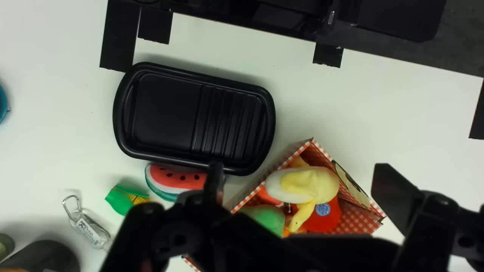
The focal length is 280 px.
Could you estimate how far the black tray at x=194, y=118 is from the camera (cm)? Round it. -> ~46 cm
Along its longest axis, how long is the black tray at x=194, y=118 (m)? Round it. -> ~0.26 m
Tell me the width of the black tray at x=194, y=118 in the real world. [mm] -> ~152 mm
